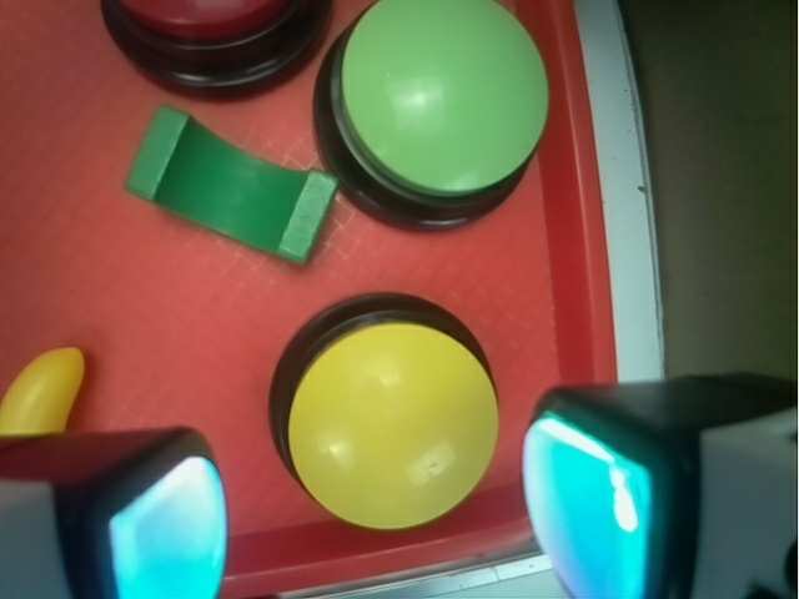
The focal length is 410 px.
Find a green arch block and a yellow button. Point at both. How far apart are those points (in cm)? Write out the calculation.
Green arch block: at (230, 186), depth ≈ 14.3 cm
Yellow button: at (391, 424), depth ≈ 13.2 cm
Gap in the image plane ≈ 9.8 cm
Depth gap = 14.3 - 13.2 = 1.1 cm
Distance = √(gap in the image plane² + depth gap²) = √(9.8² + 1.1²) = 9.9 cm
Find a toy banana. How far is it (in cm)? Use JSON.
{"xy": [44, 387], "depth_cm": 13.6}
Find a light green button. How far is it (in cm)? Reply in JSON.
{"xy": [443, 96], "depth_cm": 12.8}
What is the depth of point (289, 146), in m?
0.16
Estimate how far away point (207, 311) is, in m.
0.16
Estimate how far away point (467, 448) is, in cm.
13.8
